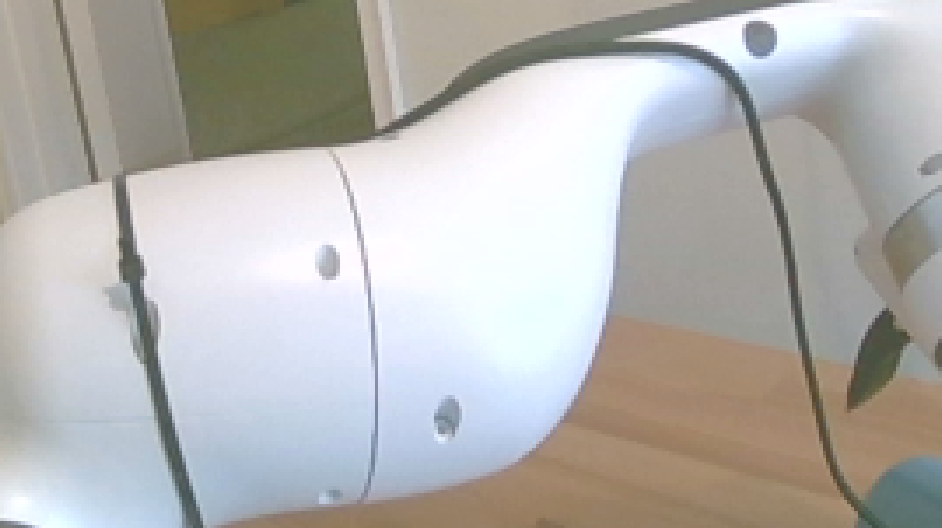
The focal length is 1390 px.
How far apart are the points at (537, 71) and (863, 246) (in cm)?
30.9
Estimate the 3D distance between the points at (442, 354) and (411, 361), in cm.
0.9
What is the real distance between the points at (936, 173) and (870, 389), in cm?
28.8
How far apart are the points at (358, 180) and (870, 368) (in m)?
0.437
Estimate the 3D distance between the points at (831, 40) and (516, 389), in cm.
20.4
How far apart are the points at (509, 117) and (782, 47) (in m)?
0.126
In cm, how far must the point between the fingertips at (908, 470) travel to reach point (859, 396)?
4.8
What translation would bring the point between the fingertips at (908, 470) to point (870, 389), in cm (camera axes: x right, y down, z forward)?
-2.4, -4.6, -1.0
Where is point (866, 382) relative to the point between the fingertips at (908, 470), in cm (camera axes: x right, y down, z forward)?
-2.5, -4.9, -0.9
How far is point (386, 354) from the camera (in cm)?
38.0
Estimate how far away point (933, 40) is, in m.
0.510
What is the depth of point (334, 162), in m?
0.423
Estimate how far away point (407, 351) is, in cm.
37.6
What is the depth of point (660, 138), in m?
0.513
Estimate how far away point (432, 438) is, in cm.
38.4
